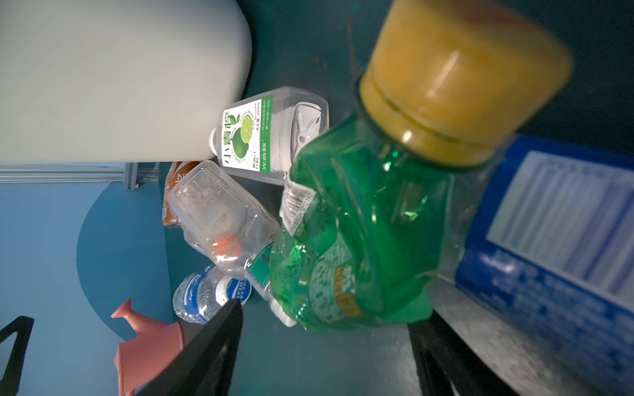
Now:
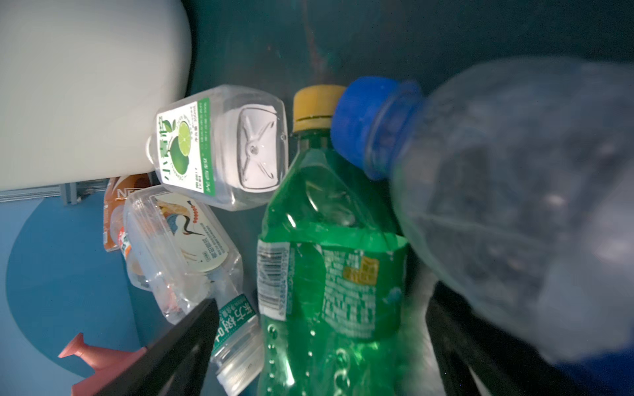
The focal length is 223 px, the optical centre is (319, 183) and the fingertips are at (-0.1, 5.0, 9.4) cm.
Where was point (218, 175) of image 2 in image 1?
[274, 156]
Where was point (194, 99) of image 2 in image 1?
[258, 97]
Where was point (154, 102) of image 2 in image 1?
[217, 102]
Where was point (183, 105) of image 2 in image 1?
[248, 102]
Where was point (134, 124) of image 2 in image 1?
[198, 120]
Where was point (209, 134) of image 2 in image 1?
[269, 124]
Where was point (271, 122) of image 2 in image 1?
[316, 118]
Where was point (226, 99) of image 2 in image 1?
[286, 97]
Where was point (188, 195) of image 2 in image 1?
[244, 175]
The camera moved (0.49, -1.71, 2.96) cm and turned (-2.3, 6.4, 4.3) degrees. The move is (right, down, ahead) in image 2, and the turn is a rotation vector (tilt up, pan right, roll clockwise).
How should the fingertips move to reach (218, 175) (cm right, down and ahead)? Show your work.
Match in image 1: (274, 156)
Lens distortion: small
With the camera's turn undone = (274, 156) rotated by (2.3, -6.4, -4.3) degrees = (245, 150)
Disparity in x = 245 − 218 = 27 px
Pixels from centre = 245 − 319 = -74 px
Depth = (focal length × move right − pixels from centre × move ahead) / disparity = (223 × 0.49 − (-74) × 2.96) / 27 = (109.27 − (-219.04)) / 27 = 328.31 / 27 = 12.2 cm
Right of the camera = (x − centre x) × depth / focal length = (218 − 319) × 12.2 / 223 = -5.5 cm
Down from the camera = (y − centre y) × depth / focal length = (175 − 183) × 12.2 / 223 = -0.4 cm
From the fingertips = (right, down, depth) − fingertips = (-5.5, -0.4, 12.2) − (-0.1, 5.0, 9.4) = (-5.4, -5.4, 2.8) cm
Between the fingers? no
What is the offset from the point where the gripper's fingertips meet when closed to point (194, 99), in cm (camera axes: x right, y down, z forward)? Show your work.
Match in image 1: (258, 97)
Lens distortion: small
With the camera's turn undone = (258, 97) rotated by (2.3, -6.4, -4.3) degrees = (222, 89)
Disparity in x = 222 − 194 = 28 px
Pixels from centre = 222 − 319 = -97 px
Depth = (focal length × move right − pixels from centre × move ahead) / disparity = (223 × 0.49 − (-97) × 2.96) / 28 = (109.27 − (-287.12)) / 28 = 396.39 / 28 = 14.2 cm
Right of the camera ≈ -8.0 cm
Down from the camera ≈ -5.0 cm
From the fingertips = (right, down, depth) − fingertips = (-8.0, -5.0, 14.2) − (-0.1, 5.0, 9.4) = (-7.9, -10.0, 4.8) cm
Between the fingers? no
